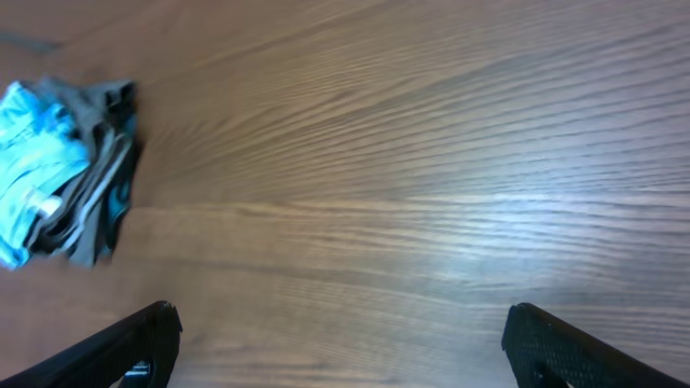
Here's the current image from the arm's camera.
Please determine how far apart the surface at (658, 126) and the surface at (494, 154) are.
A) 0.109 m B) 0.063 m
A
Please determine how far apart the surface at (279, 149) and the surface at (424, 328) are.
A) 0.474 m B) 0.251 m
B
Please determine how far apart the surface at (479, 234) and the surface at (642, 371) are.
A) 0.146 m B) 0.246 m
B
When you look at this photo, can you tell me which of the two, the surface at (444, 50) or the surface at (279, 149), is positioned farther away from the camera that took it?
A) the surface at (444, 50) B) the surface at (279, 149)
B
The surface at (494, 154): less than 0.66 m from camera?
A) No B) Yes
B
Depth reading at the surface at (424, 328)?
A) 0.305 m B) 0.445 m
A
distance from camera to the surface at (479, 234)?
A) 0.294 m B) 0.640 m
A
